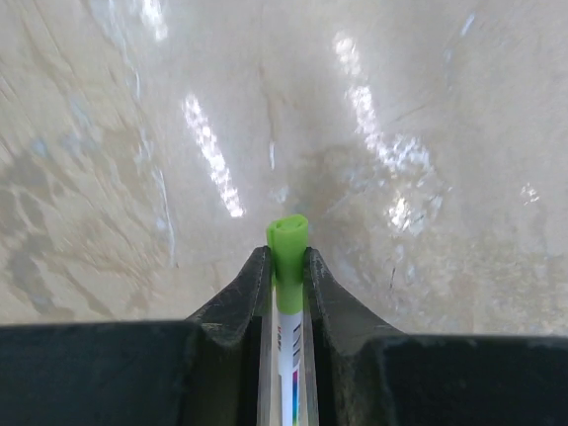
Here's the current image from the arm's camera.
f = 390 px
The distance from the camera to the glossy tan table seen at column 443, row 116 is 17 centimeters.
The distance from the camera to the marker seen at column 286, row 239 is 14 centimeters.
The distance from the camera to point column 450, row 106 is 17 centimeters.
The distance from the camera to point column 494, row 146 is 17 centimeters.
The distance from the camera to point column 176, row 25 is 17 centimeters.
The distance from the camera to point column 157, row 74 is 17 centimeters.
